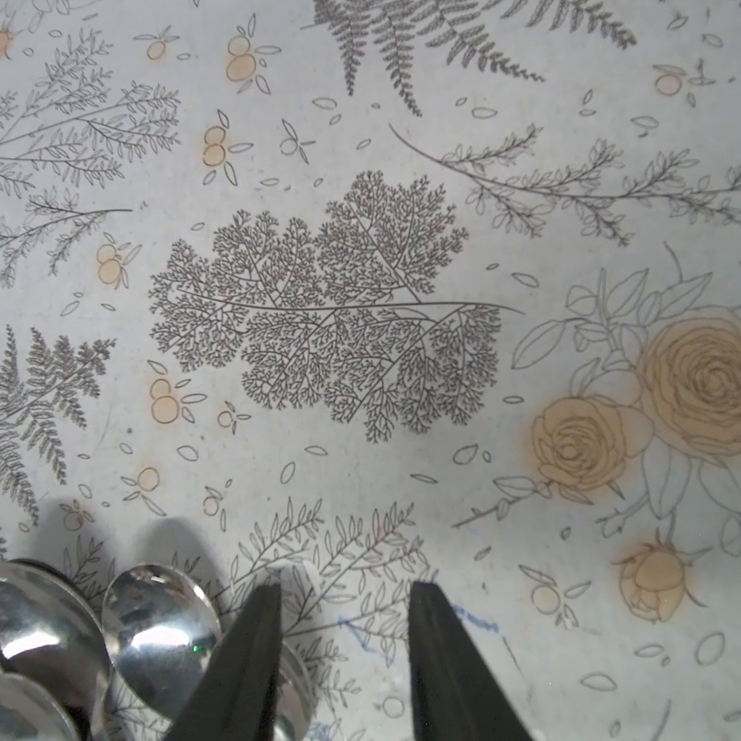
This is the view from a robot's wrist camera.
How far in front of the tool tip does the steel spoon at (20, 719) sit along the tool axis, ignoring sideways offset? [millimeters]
19mm

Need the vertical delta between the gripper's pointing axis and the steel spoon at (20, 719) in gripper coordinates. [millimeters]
down: 79mm

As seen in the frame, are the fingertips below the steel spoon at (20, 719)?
no

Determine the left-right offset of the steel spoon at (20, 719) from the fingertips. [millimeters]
left: 107mm

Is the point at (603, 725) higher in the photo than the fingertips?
no

